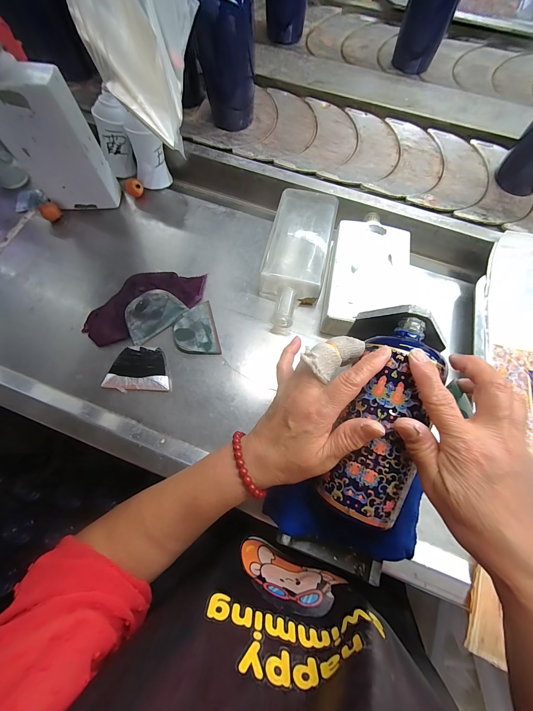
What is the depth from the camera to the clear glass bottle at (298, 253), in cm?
41.7
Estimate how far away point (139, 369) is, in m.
0.38
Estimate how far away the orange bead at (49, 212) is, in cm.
46.7
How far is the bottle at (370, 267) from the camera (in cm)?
40.4
